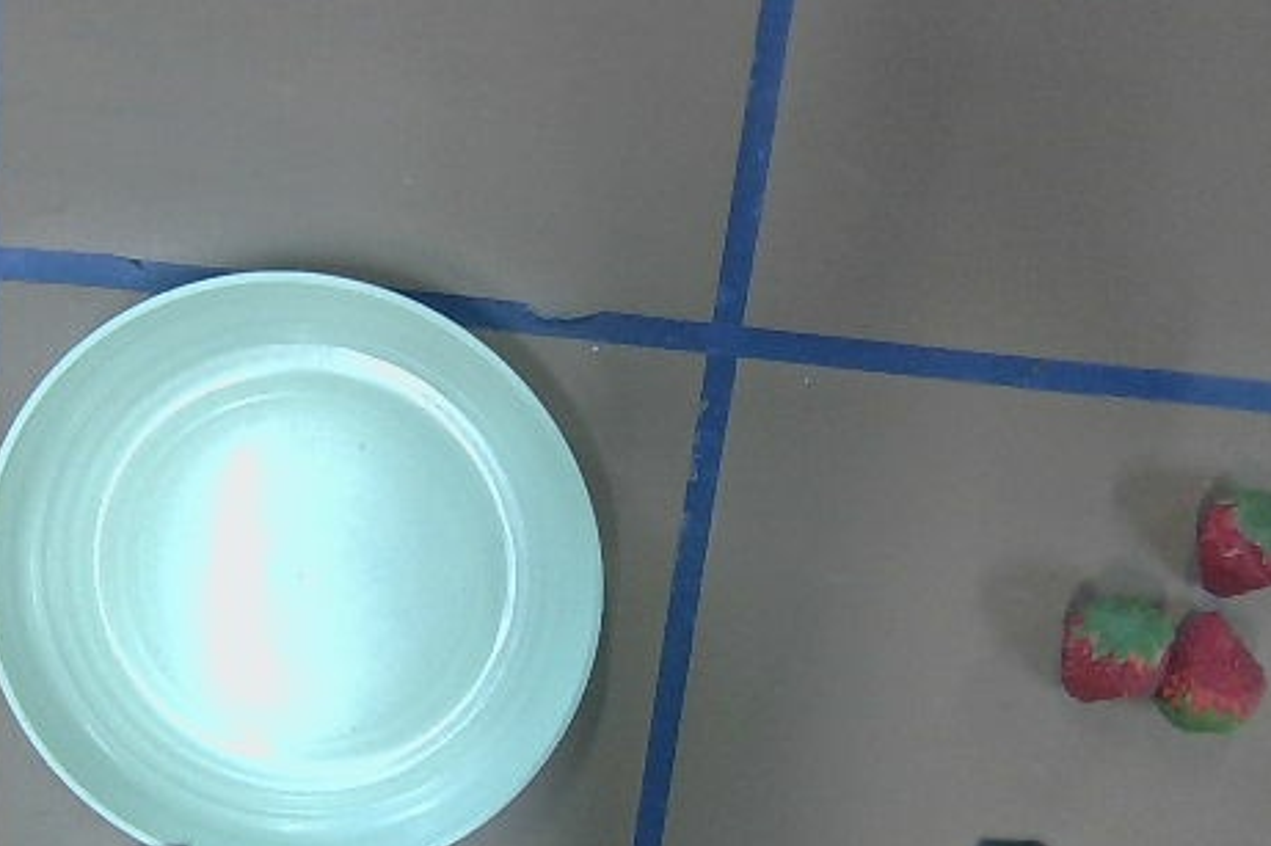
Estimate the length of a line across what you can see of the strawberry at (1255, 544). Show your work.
Actual size ≈ 3.0 cm
Endpoints: (1255, 491), (1255, 588)
Apparent size = 588 - 491 = 97 px
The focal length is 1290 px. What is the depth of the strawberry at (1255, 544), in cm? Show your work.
Distance from the camera = focal length × actual size / apparent size = 1290 × 3.0 / 97 = 39.9 cm
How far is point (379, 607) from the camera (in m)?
0.427
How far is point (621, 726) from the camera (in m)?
0.444
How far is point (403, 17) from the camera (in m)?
0.389
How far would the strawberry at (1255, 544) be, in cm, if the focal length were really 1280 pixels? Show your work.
Distance from the camera = focal length × actual size / apparent size = 1280 × 3.0 / 97 = 39.6 cm
